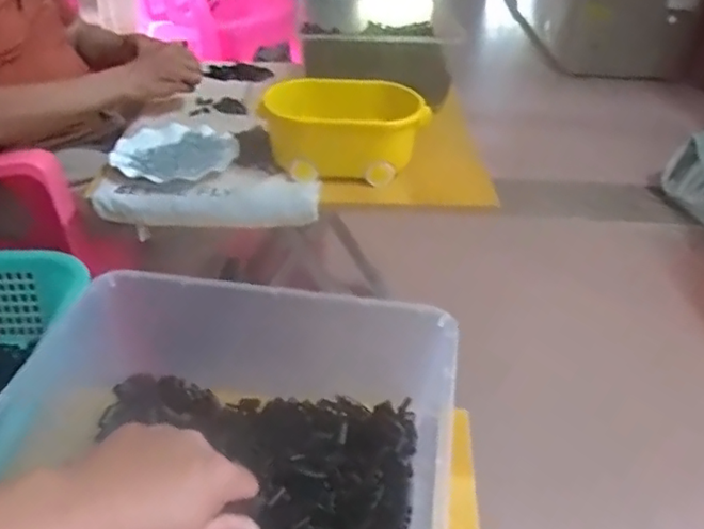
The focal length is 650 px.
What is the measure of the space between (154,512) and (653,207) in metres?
1.887

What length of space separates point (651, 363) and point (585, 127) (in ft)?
4.962

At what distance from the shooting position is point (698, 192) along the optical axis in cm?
183.1

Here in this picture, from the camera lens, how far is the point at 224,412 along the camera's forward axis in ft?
1.893

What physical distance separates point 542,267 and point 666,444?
1.549ft

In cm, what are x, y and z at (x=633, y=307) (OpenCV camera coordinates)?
(66.6, 10.2, 153.7)

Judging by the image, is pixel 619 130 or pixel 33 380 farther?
pixel 619 130

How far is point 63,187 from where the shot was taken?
103.9 centimetres

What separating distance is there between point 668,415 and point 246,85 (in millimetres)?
1114

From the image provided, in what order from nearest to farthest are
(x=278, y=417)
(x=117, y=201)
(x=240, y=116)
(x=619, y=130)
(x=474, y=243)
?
(x=278, y=417) → (x=117, y=201) → (x=240, y=116) → (x=474, y=243) → (x=619, y=130)

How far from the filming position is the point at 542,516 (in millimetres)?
1374

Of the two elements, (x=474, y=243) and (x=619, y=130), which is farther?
(x=619, y=130)

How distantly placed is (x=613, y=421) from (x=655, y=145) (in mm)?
1494

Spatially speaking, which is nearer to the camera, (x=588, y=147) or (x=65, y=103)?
(x=65, y=103)

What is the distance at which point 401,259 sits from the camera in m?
1.529

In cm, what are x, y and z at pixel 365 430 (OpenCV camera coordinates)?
(1.1, 13.8, 54.1)

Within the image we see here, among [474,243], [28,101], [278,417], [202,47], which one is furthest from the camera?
[202,47]

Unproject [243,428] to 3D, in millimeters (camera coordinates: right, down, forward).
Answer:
(-94, 142, 564)

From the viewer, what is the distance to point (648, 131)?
8.313 feet

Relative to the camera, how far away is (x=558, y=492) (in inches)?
54.72

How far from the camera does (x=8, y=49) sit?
3.643 feet

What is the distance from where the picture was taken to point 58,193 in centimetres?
103.6

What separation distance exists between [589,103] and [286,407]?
248.2 cm
